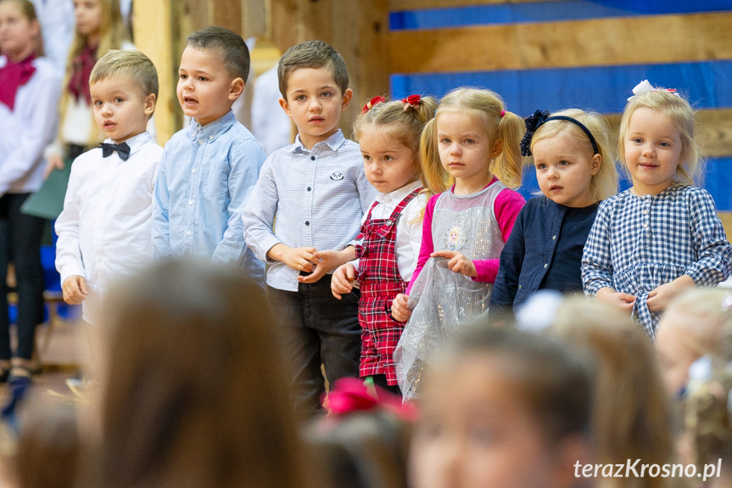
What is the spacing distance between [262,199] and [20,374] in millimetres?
3271

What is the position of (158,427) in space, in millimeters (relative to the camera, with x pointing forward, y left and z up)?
(1466, 175, -155)

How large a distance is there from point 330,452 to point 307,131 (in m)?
4.23

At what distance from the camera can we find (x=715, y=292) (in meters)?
3.70

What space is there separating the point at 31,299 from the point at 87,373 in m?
7.78

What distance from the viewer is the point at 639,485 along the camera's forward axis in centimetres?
258

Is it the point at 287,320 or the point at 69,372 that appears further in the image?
the point at 69,372

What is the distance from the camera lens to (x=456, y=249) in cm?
582

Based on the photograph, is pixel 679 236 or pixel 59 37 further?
pixel 59 37

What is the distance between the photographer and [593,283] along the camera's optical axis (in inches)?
208

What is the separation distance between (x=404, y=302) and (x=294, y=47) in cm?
125

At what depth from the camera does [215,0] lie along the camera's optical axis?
906 cm

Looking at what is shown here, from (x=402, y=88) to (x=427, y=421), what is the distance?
8.25 metres

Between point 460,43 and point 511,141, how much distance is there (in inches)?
163

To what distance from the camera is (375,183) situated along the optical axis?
6.10 m

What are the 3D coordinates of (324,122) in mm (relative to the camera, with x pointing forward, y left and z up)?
(6336, 152, 442)

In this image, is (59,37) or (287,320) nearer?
(287,320)

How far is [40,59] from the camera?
10180mm

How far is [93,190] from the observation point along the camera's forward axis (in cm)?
698

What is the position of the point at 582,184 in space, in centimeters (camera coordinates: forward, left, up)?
(554, -69, 19)

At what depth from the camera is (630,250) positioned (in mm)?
5273

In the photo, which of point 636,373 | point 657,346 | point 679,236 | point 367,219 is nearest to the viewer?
point 636,373

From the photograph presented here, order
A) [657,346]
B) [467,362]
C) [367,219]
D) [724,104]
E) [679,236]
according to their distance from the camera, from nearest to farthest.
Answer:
[467,362], [657,346], [679,236], [367,219], [724,104]
